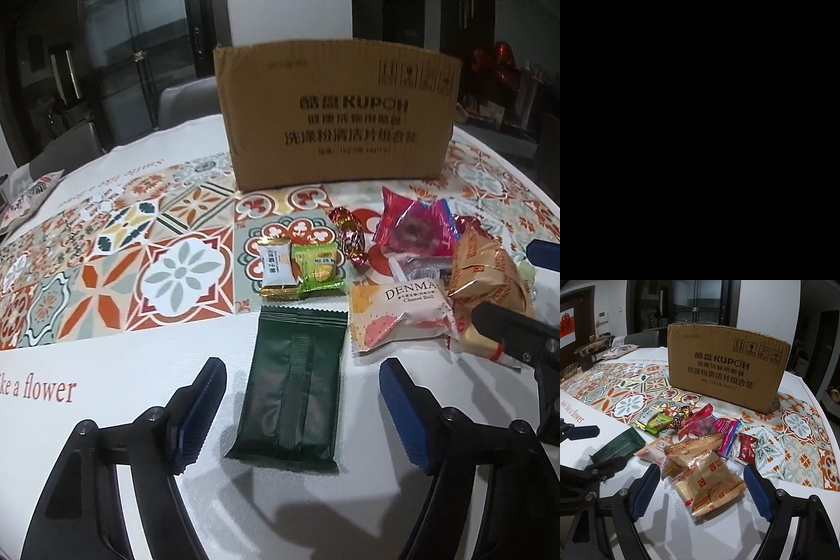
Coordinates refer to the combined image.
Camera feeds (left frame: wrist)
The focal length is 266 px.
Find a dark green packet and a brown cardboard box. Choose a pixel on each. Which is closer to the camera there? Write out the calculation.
Dark green packet: pixel (294, 378), depth ≈ 13.1 cm
Brown cardboard box: pixel (338, 107), depth ≈ 18.8 cm
Comparison: 13.1 < 18.8
Answer: dark green packet
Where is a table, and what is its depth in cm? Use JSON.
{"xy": [102, 344], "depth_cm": 15.5}
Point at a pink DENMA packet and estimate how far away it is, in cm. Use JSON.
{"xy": [400, 313], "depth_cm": 13.1}
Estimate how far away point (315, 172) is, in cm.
24.2
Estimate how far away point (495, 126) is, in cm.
156.9
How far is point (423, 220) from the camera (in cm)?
17.9
